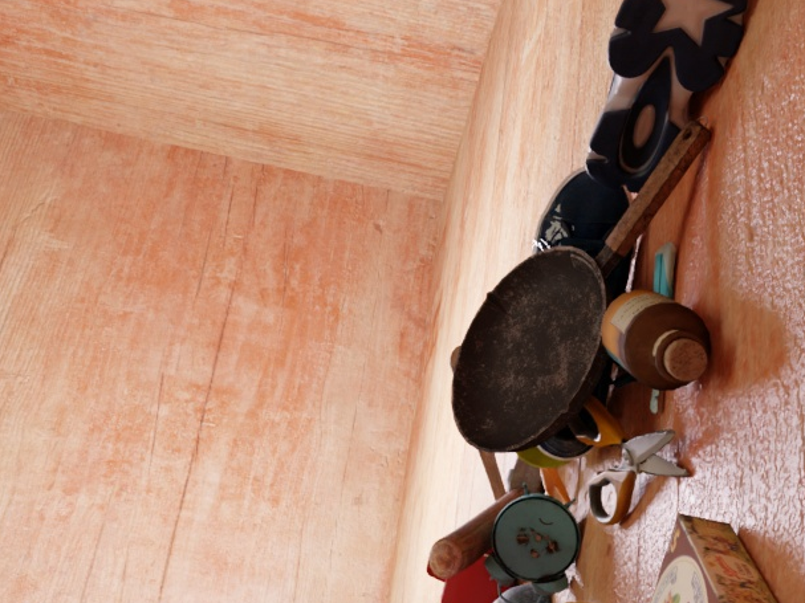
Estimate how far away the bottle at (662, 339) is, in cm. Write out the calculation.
Endpoints: (601, 342), (710, 342)
Physical size ≈ 8.4 cm
Apparent size = 710 - 601 = 109 px
Focal length ≈ 1220 px
Distance from the camera = focal length · physical size / apparent size = 1220 · 8.4 / 109 = 94.0 cm
